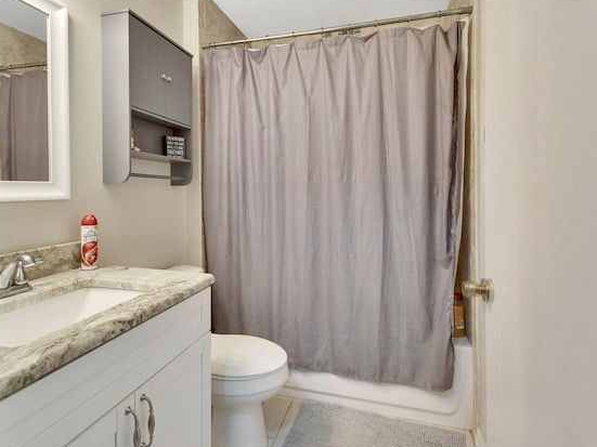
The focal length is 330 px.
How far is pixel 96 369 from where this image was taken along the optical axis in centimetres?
73

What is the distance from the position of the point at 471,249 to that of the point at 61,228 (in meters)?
1.81

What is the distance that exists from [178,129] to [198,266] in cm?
84

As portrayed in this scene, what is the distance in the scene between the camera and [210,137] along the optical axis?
204cm

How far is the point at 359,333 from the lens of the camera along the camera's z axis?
1.85 m

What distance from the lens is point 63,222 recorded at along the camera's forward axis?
4.26 ft

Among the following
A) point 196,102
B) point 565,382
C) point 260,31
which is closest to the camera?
point 565,382

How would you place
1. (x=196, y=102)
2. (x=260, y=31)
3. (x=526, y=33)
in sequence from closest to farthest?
(x=526, y=33) → (x=196, y=102) → (x=260, y=31)

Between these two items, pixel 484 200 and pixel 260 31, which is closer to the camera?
pixel 484 200

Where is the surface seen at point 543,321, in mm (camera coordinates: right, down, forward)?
(441, 177, 595)

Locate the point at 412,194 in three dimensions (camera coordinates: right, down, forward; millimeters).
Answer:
(592, -152, 1726)

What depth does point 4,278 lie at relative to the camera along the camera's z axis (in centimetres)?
100

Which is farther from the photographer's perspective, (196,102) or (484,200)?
(196,102)

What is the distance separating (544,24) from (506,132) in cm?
26

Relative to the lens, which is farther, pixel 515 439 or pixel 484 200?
pixel 484 200

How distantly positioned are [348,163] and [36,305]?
1.46 m

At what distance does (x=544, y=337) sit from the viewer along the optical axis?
23.3 inches

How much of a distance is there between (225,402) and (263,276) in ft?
2.37

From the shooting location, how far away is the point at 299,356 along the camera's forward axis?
6.37ft

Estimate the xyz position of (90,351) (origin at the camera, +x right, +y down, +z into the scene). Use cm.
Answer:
(-44, 27, 71)

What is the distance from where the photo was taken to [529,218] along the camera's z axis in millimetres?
658

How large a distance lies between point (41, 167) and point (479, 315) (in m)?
1.81

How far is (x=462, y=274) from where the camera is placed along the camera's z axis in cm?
186
